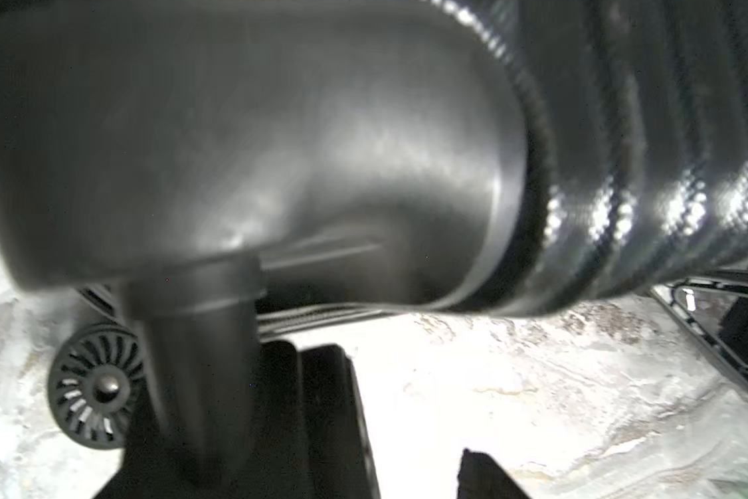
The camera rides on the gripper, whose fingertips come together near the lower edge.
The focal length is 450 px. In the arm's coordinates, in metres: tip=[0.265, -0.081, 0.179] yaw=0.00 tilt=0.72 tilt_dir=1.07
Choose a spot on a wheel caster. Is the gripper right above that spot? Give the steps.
Wheel caster: pixel (95, 374)
Going straight down, the gripper lands at: (200, 375)
Offset right in the image ≈ -0.052 m
Offset up in the image ≈ 0.007 m
Image right, in the arm's axes = (cos(yaw), sin(yaw)) = (cos(0.00), sin(0.00)) = (1.000, 0.000)
Image up, in the arm's axes = (-sin(yaw), cos(yaw)) = (0.000, 1.000)
Move = offset right · image right + offset up · image up = -0.052 · (1.000, 0.000) + 0.007 · (0.000, 1.000) = (-0.052, 0.007) m
Goal = tip + move = (0.265, -0.081) + (-0.052, 0.007) = (0.213, -0.074) m
Distance to move = √((-0.052)² + 0.007²) = 0.052 m
Lined up (within 0.02 m)? 0.052 ≥ 0.02, so no
